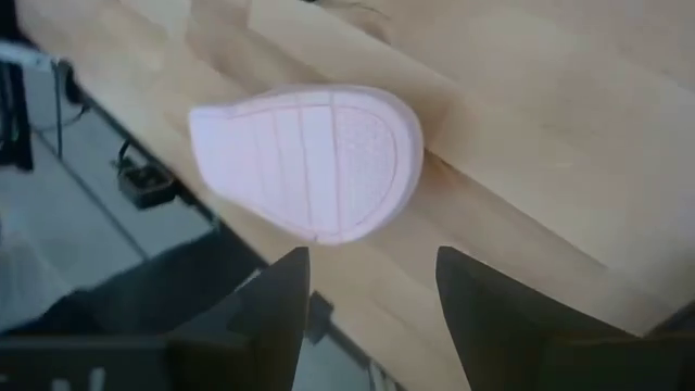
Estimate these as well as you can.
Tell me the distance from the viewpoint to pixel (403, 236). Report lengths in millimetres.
274 mm
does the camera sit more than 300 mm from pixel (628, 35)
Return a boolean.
false
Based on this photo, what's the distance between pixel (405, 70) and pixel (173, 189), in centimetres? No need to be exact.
31 cm
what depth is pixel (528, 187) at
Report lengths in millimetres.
215 mm
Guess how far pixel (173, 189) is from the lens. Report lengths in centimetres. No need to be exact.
41 cm
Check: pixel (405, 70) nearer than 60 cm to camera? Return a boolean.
true
